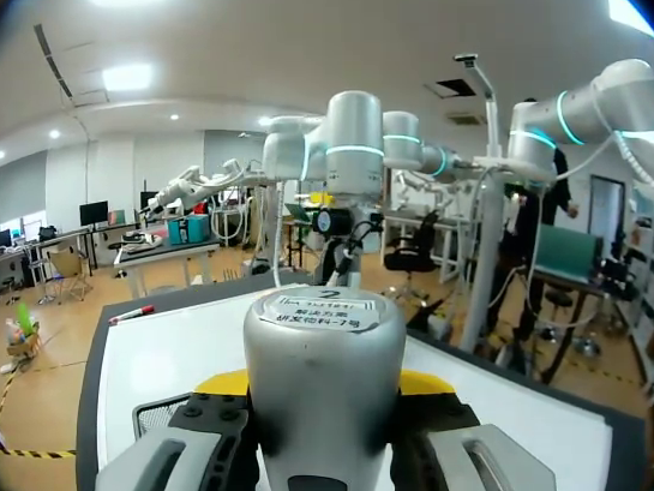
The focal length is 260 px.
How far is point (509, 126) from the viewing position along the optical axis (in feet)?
10.594

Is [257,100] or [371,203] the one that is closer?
[371,203]

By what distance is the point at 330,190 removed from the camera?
41.2 centimetres

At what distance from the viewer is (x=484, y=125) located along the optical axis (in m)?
3.731

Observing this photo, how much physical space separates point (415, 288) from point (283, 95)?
11.155 ft

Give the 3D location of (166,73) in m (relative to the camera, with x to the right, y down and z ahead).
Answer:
(-1.948, -2.143, 2.099)

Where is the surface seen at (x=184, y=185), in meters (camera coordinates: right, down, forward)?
(-0.900, -0.393, 1.399)

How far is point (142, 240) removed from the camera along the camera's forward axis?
1331 millimetres

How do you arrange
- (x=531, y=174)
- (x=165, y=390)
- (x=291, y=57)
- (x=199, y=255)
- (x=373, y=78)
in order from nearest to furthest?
(x=165, y=390) < (x=531, y=174) < (x=199, y=255) < (x=291, y=57) < (x=373, y=78)

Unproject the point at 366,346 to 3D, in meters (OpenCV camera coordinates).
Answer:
(0.010, 0.026, 0.062)

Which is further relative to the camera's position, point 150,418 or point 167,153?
point 167,153

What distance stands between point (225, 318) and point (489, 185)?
1047mm

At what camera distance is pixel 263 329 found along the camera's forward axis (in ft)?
0.216

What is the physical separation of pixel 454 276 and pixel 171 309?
3448 millimetres

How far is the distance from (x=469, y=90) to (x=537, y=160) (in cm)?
324.2

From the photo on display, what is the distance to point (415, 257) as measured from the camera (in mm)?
2343

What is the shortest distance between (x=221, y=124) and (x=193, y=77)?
6.366 ft

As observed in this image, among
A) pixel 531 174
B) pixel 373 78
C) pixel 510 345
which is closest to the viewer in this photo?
pixel 531 174

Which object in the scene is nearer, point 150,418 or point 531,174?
point 150,418

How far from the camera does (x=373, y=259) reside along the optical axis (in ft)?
13.415

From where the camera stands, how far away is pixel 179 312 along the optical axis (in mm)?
553

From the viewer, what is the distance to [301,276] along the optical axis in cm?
86.2

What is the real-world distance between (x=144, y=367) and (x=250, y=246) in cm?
444.5
